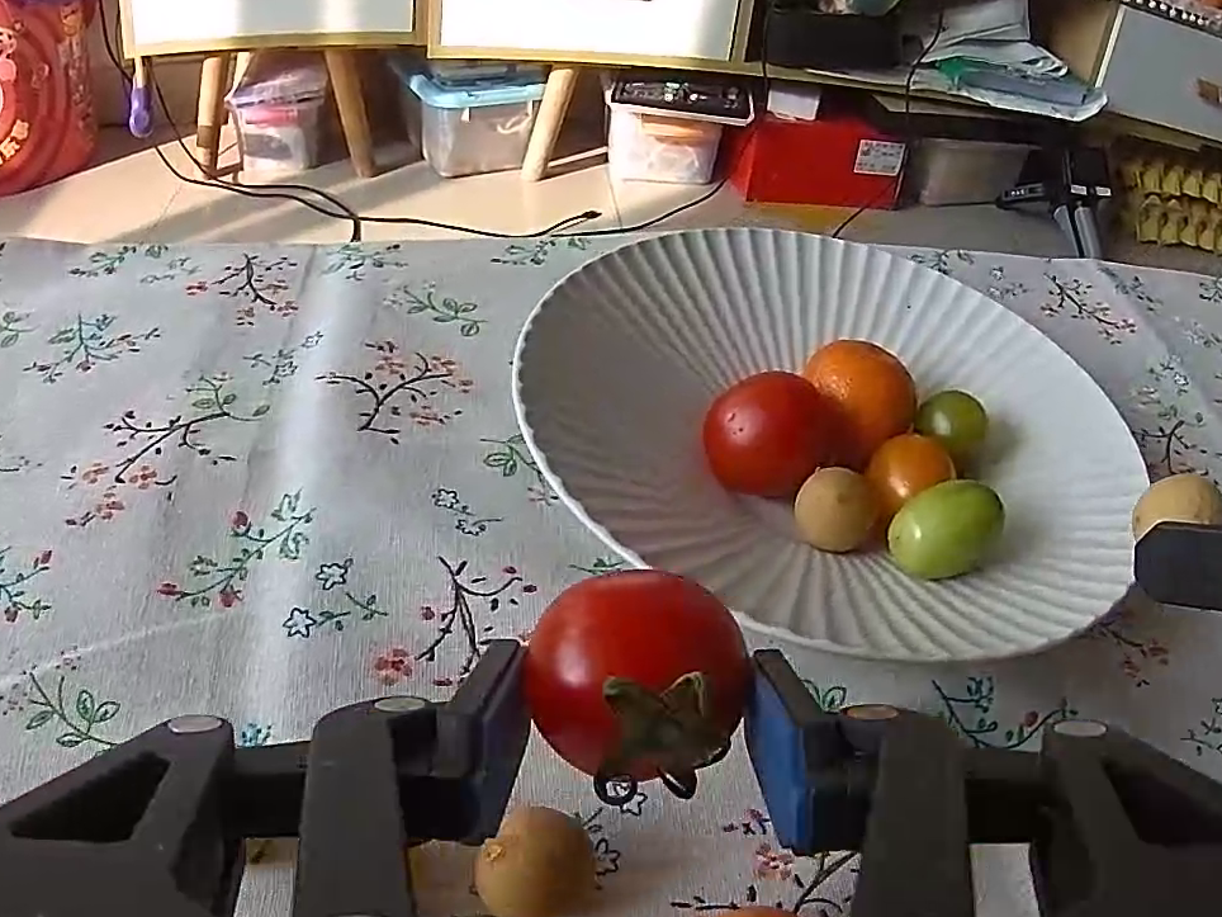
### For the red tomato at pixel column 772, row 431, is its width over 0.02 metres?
yes

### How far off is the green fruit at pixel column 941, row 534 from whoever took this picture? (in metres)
0.252 metres

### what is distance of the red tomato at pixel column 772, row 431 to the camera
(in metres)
0.280 metres

